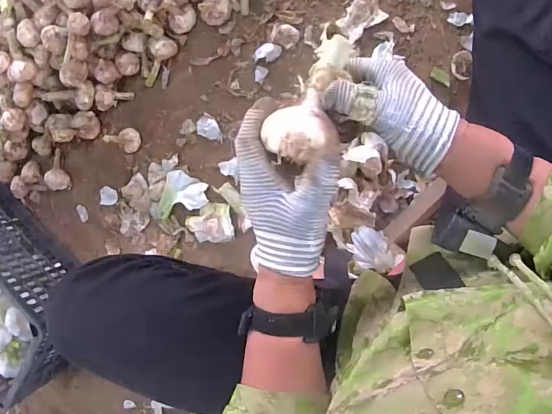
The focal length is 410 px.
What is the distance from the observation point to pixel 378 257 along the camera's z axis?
636 mm

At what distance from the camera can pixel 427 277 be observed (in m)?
0.365

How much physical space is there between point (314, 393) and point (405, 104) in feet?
0.857

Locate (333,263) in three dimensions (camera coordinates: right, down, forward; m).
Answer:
(0.074, 0.074, 0.531)

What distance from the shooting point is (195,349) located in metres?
0.389

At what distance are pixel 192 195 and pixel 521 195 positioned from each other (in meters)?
0.533

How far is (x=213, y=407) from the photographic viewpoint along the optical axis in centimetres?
39.6

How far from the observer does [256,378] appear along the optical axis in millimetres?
354

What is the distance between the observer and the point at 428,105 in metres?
0.298

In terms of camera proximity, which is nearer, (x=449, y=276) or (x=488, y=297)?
(x=488, y=297)

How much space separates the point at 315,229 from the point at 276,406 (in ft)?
0.531

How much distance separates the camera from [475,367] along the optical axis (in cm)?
20.3

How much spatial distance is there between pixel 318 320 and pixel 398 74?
223mm

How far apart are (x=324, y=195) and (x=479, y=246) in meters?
0.139

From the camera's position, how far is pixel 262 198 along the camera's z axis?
13.05 inches

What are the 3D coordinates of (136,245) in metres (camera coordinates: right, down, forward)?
(-0.264, 0.079, 0.757)

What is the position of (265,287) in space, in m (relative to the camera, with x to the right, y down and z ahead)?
(-0.008, 0.071, 0.360)

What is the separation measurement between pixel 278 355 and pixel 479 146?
0.238 meters

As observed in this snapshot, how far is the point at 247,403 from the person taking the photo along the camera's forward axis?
1.137 ft
